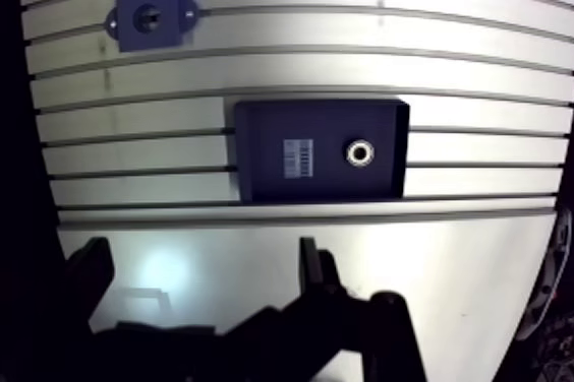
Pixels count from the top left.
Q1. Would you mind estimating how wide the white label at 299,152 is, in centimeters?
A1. 3.6

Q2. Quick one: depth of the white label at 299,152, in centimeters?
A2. 48.7

